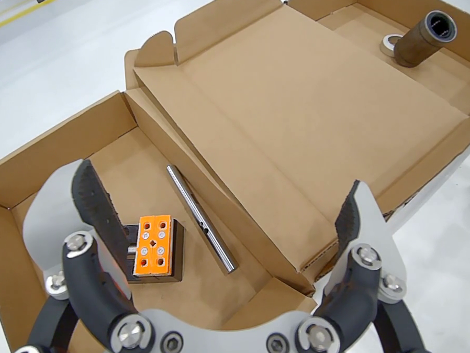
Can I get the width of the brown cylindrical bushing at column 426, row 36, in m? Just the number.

0.049

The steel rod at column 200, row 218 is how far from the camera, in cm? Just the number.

28.7

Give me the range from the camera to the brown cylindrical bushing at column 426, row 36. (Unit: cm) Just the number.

33.8

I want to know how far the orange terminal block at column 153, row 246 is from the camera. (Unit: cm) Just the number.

23.7

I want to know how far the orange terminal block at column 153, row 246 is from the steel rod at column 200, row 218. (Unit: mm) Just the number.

67

